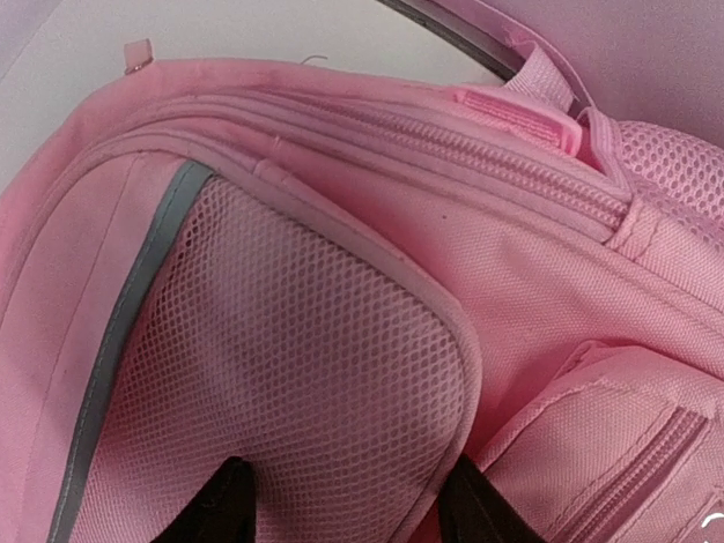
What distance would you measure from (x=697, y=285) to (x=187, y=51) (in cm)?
24.1

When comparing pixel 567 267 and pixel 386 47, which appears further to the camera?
pixel 386 47

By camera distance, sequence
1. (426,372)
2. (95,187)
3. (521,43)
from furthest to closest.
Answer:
1. (521,43)
2. (95,187)
3. (426,372)

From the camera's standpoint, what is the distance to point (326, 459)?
80mm

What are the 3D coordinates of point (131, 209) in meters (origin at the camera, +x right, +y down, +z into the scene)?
(-0.065, -0.018, 0.099)

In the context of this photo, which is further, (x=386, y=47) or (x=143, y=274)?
(x=386, y=47)

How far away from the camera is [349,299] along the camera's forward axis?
0.083 metres

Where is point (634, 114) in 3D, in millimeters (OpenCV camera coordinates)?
(108, -62, 124)

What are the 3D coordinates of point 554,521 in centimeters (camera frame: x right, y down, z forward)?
(4.9, 6.3, 7.9)

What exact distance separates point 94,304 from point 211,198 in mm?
49

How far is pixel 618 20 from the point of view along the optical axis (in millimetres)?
100

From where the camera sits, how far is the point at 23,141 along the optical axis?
0.201m

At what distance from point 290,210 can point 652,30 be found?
13.2cm

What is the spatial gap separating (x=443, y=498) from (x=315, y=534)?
0.031 m

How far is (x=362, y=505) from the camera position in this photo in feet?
0.250

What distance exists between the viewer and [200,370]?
9.1 cm

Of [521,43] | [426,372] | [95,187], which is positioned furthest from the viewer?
[521,43]

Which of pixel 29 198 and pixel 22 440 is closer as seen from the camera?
pixel 22 440

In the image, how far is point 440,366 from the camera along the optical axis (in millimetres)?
78

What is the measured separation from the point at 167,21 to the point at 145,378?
0.208 meters

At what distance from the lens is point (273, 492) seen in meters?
0.081

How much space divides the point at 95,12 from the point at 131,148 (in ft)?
0.739

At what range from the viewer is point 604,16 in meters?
0.104
